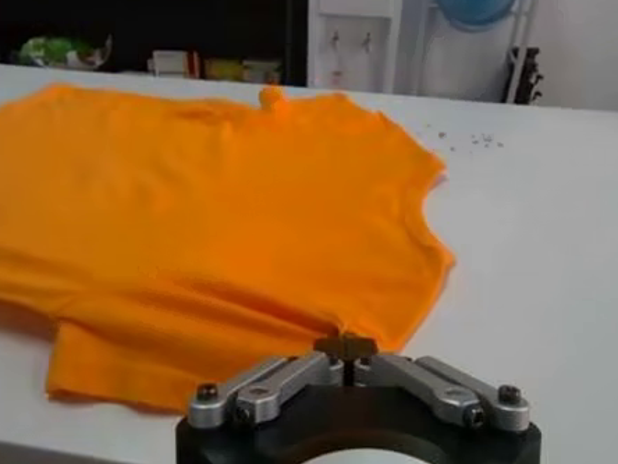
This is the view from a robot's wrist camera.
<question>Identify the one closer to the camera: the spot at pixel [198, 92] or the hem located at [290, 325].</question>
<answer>The hem located at [290, 325].</answer>
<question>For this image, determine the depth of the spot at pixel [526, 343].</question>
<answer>0.271 m.</answer>
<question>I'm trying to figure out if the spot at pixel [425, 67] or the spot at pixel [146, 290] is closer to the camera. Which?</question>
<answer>The spot at pixel [146, 290].</answer>
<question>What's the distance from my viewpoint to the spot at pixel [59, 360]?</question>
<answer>0.250 m.</answer>
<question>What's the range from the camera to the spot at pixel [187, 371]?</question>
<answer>0.252 m.</answer>
